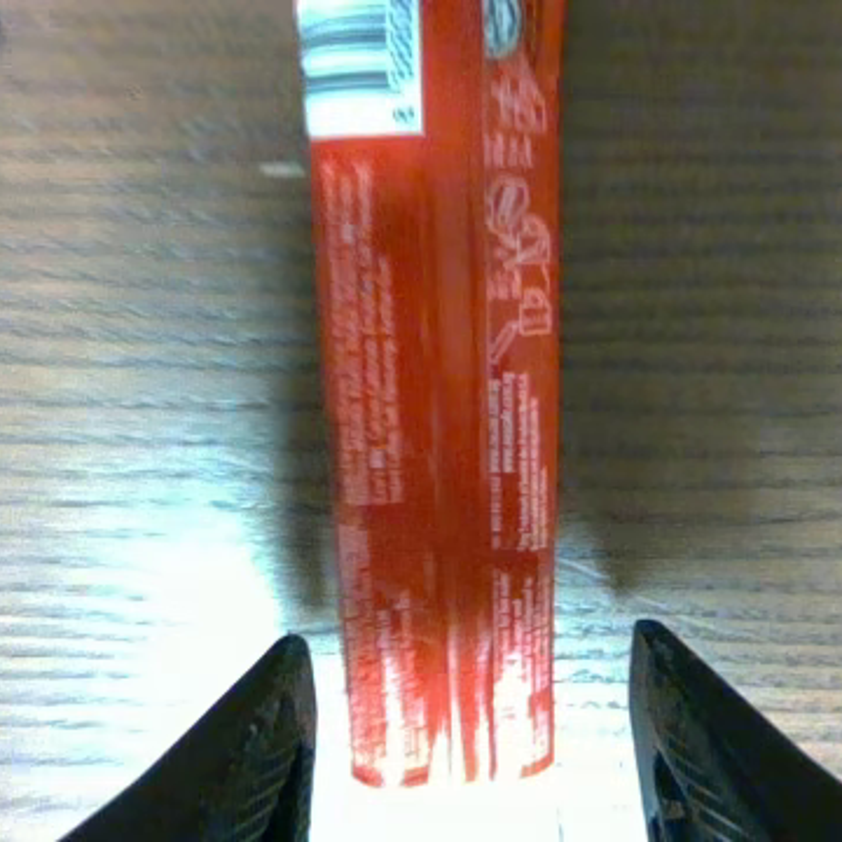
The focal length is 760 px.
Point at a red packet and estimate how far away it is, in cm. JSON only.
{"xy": [431, 71], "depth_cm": 7.8}
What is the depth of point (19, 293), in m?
0.098
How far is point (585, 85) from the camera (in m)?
0.093
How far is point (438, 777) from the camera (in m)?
0.095
